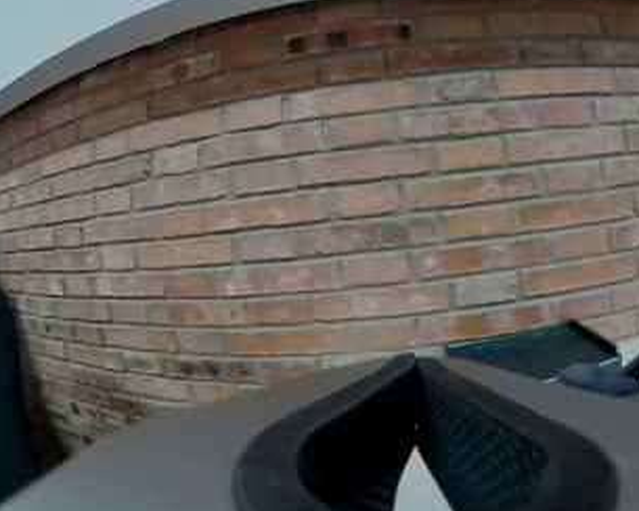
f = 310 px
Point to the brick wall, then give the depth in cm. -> (411, 262), 51.2 cm
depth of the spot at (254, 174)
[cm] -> about 56.3 cm
